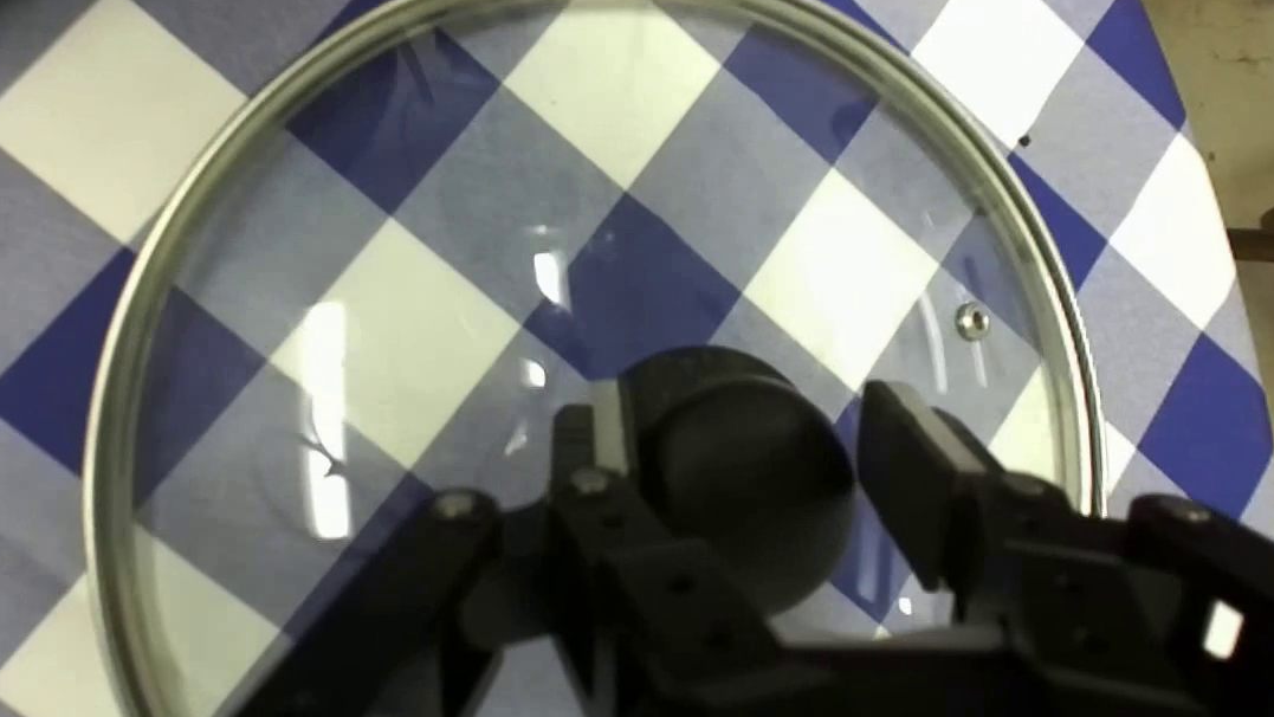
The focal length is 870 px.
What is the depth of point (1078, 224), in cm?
24.7
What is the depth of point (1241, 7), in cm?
126.3
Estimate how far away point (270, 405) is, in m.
0.195
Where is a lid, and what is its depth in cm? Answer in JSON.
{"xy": [600, 162], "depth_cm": 21.6}
